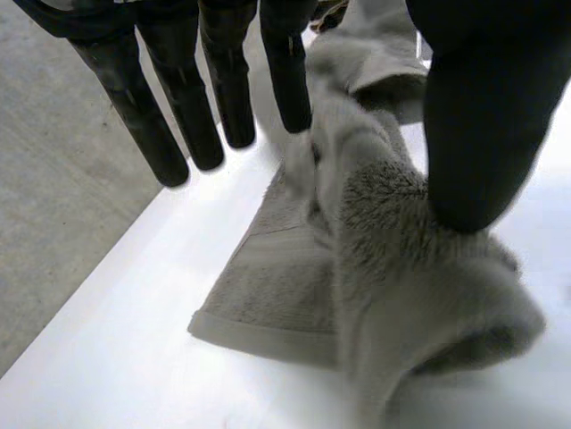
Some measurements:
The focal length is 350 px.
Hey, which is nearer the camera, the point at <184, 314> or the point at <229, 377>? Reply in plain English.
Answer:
The point at <229, 377>.
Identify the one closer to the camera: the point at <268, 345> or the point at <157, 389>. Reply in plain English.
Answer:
The closer one is the point at <268, 345>.
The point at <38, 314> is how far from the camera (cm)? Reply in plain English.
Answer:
Looks like 57.4 cm.
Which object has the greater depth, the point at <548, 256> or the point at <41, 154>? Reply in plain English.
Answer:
the point at <41, 154>
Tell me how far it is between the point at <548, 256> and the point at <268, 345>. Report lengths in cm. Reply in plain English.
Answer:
I get 17.0 cm.
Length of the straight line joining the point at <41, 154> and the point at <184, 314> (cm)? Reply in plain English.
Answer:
It comes to 44.7 cm.
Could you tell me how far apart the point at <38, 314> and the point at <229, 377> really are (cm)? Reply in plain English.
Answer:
My estimate is 50.9 cm.
